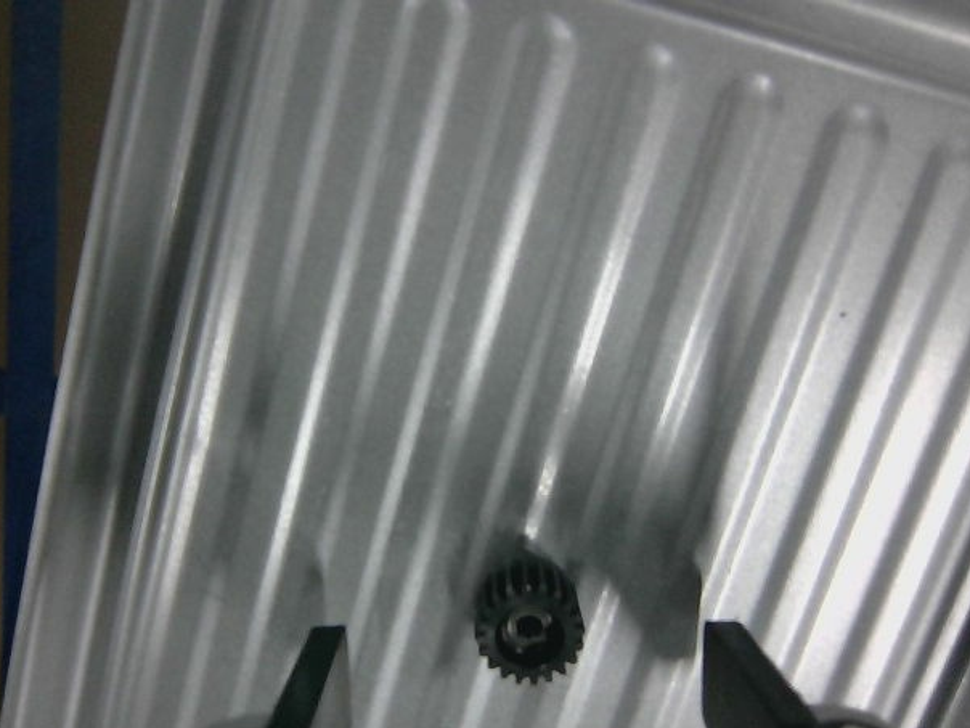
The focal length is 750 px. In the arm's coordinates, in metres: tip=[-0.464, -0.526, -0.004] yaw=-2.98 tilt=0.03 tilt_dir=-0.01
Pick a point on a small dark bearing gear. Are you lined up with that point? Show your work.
Small dark bearing gear: at (530, 627)
Spot straight below the gripper: (522, 654)
Error right in the image ≈ 0.001 m
Error up in the image ≈ 0.011 m
Image right, in the arm's axes = (cos(yaw), sin(yaw)) = (cos(-2.98), sin(-2.98)) = (-0.987, -0.161)
Image up, in the arm's axes = (-sin(yaw), cos(yaw)) = (0.161, -0.987)
Move = error right × image right + error up × image up = 0.001 × (-0.987, -0.161) + 0.011 × (0.161, -0.987) = (0.001, -0.011) m
Goal = tip + move = (-0.464, -0.526) + (0.001, -0.011) = (-0.463, -0.537) m
Distance to move = √(0.001² + (-0.011)²) = 0.011 m
Lined up (within 0.02 m)? 0.011 < 0.02, so yes
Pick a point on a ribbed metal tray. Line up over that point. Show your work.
Ribbed metal tray: at (604, 280)
Spot straight below the gripper: (522, 654)
Error right in the image ≈ 0.017 m
Error up in the image ≈ 0.078 m
Image right, in the arm's axes = (cos(yaw), sin(yaw)) = (cos(-2.98), sin(-2.98)) = (-0.987, -0.161)
Image up, in the arm's axes = (-sin(yaw), cos(yaw)) = (0.161, -0.987)
Move = error right × image right + error up × image up = 0.017 × (-0.987, -0.161) + 0.078 × (0.161, -0.987) = (-0.004, -0.080) m
Goal = tip + move = (-0.464, -0.526) + (-0.004, -0.080) = (-0.468, -0.606) m
Distance to move = √((-0.004)² + (-0.080)²) = 0.080 m
Lined up to begin with (within 0.02 m)? 0.080 ≥ 0.02, so no
